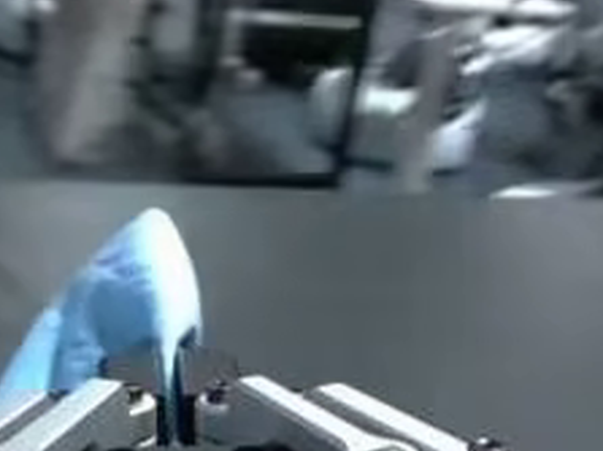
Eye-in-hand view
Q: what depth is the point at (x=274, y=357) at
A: About 48.3 centimetres.
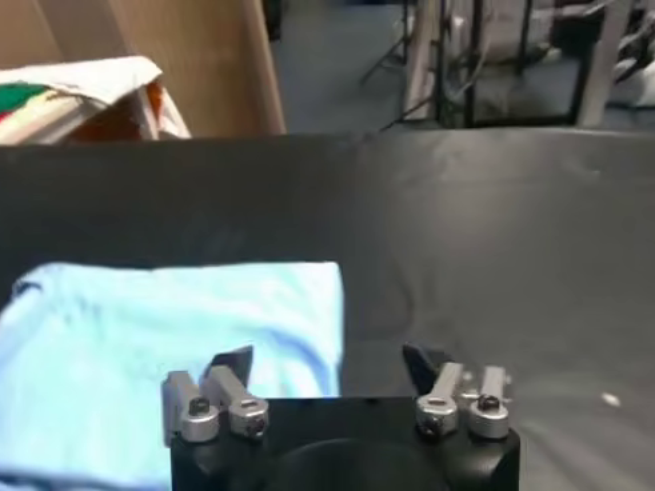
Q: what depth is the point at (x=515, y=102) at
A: About 265.5 centimetres.
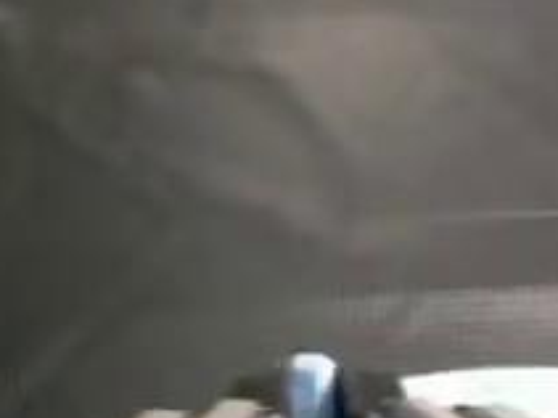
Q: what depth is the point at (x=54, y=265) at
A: About 25.9 centimetres.
